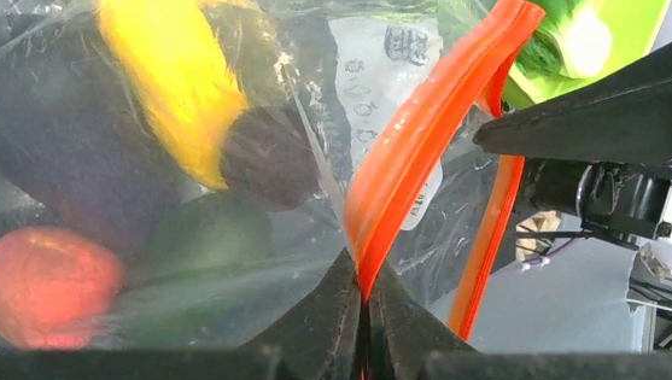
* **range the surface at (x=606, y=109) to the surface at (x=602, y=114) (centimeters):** 0.2
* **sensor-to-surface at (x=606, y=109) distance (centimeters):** 15.0
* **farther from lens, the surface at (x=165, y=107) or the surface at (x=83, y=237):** surface at (x=83, y=237)
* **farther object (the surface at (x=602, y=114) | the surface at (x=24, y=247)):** surface at (x=24, y=247)
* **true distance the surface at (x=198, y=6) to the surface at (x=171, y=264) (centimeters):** 13.8
